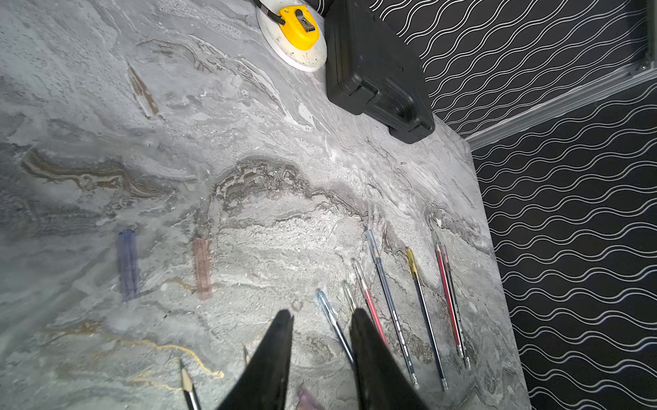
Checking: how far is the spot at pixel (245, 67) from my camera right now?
284 mm

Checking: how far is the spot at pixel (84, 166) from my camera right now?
169 mm

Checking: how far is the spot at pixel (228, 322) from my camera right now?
199 mm

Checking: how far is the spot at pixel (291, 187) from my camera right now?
279 mm

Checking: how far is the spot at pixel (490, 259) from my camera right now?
605 mm

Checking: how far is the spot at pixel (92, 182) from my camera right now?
170 mm

